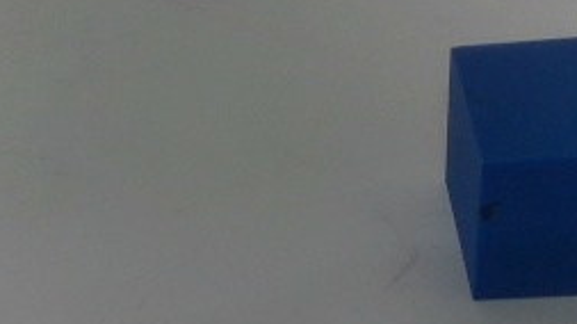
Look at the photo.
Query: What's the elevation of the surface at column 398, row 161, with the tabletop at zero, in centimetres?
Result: around 0 cm
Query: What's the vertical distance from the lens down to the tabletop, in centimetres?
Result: around 22 cm
